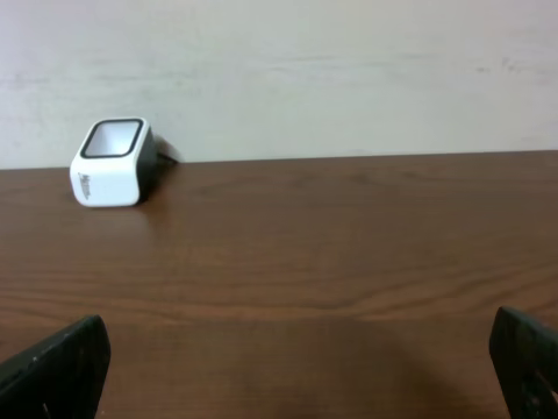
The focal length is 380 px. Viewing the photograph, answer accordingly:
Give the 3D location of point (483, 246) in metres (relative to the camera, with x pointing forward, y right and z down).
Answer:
(0.384, 0.214, 0.038)

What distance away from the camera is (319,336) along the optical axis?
11.87 inches

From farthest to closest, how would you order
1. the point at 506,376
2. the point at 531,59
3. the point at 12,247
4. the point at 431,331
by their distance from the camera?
the point at 531,59 → the point at 12,247 → the point at 431,331 → the point at 506,376

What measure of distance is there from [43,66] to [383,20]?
19.46 inches

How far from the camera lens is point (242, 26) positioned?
518 millimetres

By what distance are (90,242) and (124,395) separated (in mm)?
224

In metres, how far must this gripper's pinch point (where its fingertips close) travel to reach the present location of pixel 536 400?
0.06

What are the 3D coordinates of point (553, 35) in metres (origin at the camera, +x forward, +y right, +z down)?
(0.493, 0.376, -0.237)

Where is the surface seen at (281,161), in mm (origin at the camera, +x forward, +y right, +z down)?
(603, 6, -77)

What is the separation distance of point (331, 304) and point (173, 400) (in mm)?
146

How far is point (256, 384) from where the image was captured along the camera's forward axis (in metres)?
0.27

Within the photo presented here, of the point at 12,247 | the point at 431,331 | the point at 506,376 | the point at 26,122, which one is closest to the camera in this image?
the point at 506,376

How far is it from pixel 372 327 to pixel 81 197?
1.323ft

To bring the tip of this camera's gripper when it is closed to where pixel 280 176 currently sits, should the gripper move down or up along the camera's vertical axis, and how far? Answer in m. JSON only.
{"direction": "up", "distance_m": 0.083}

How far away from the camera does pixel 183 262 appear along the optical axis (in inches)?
15.66

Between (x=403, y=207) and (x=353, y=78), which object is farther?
(x=353, y=78)

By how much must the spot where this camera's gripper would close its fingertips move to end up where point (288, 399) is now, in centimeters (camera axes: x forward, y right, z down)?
(16.3, 0.3, 9.6)

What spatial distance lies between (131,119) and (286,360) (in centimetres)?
41.9

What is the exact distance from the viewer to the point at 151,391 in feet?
0.89

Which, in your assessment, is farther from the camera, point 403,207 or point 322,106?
point 322,106

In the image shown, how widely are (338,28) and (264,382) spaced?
17.79 inches

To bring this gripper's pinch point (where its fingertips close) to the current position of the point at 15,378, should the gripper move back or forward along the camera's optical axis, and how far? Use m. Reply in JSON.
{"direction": "back", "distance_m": 0.028}

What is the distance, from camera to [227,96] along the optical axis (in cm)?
56.9

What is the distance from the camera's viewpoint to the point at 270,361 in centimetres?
28.6

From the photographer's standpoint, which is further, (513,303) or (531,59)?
(531,59)

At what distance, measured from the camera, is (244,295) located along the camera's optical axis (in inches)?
13.75

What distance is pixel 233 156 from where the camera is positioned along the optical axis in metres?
0.62
